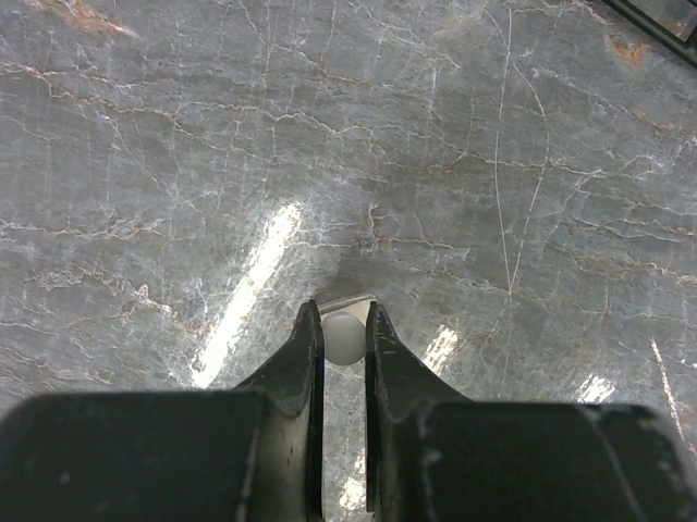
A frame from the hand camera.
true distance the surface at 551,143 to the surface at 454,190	0.050 m
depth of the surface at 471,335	0.204 m
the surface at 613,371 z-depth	0.208 m
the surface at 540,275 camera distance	0.202 m
